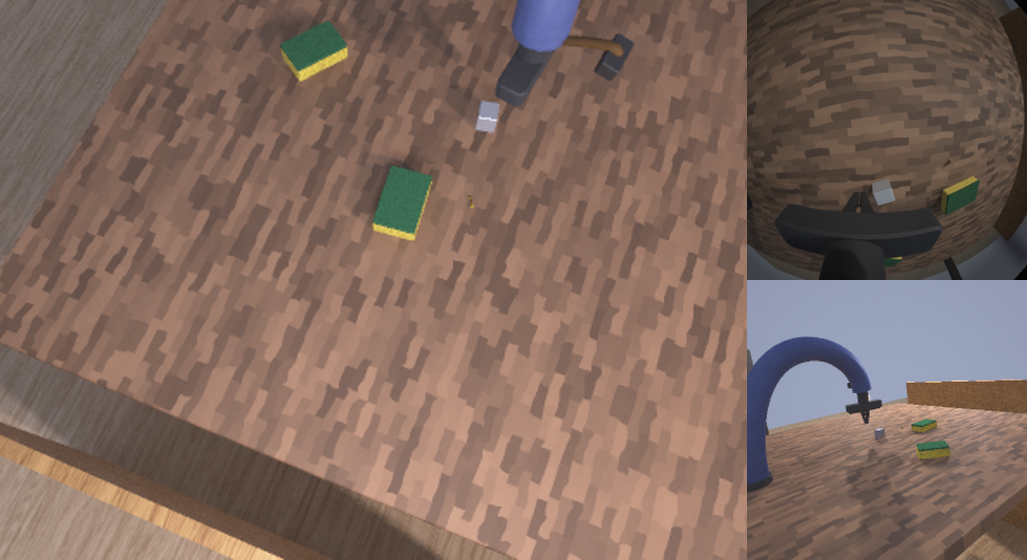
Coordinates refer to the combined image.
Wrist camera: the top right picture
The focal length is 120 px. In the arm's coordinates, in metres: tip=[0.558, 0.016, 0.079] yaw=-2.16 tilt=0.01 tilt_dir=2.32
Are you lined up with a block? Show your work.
Block: at (883, 192)
Spot straight below the gripper: (862, 172)
Error right in the image: about 0.035 m
Error up in the image: about -0.019 m
Image right, in the arm's axes = (cos(yaw), sin(yaw)) = (cos(-2.16), sin(-2.16)) = (-0.556, -0.831)
Image up, in the arm's axes = (-sin(yaw), cos(yaw)) = (0.831, -0.556)
Move = error right * image right + error up * image up = 0.035 * (-0.556, -0.831) + (-0.019) * (0.831, -0.556) = (-0.035, -0.019) m
Goal = tip + move = (0.558, 0.016) + (-0.035, -0.019) = (0.523, -0.003) m
Distance to move = sqrt((-0.035)^2 + (-0.019)^2) = 0.040 m
Lined up (within 0.02 m)? 0.040 >= 0.02, so no
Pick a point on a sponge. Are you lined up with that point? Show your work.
Sponge: at (959, 195)
Spot straight below the gripper: (862, 172)
Error right in the image: about 0.212 m
Error up in the image: about -0.056 m
Image right, in the arm's axes = (cos(yaw), sin(yaw)) = (cos(-2.16), sin(-2.16)) = (-0.556, -0.831)
Image up, in the arm's axes = (-sin(yaw), cos(yaw)) = (0.831, -0.556)
Move = error right * image right + error up * image up = 0.212 * (-0.556, -0.831) + (-0.056) * (0.831, -0.556) = (-0.164, -0.145) m
Goal = tip + move = (0.558, 0.016) + (-0.164, -0.145) = (0.394, -0.129) m
Distance to move = sqrt((-0.164)^2 + (-0.145)^2) = 0.219 m
Lined up (within 0.02 m)? 0.219 >= 0.02, so no
